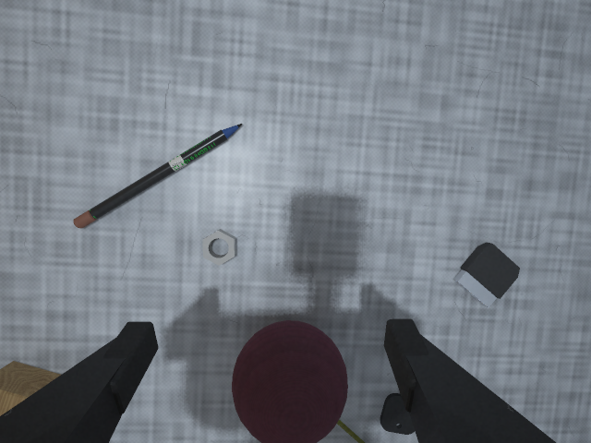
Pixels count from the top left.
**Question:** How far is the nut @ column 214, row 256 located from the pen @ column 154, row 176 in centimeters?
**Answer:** 6.1 cm

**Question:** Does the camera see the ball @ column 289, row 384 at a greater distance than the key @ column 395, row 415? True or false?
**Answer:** false

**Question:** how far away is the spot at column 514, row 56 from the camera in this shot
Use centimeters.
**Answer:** 21.8 cm

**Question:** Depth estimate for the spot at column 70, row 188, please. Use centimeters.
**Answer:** 19.9 cm

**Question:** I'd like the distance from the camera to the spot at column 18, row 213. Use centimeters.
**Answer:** 19.7 cm

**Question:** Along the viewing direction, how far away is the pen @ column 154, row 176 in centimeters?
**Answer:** 19.6 cm

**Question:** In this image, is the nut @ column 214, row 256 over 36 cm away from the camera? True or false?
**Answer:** false

